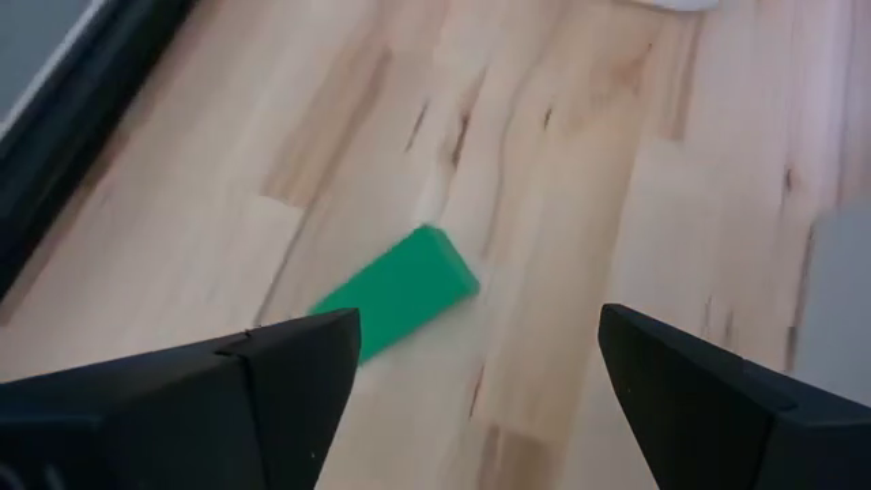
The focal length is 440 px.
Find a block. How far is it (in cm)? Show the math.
Pixel: (402, 294)
Endpoints: (371, 263), (416, 330)
Span in the image = √((416 − 371)² + (330 − 263)²) = 81 px
Real span ≈ 3.1 cm
Distance = focal length × real span / span in the image = 440 × 3.1 / 81 = 16.8 cm
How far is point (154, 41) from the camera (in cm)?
20.4
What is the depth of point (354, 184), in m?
0.197
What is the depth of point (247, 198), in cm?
19.2
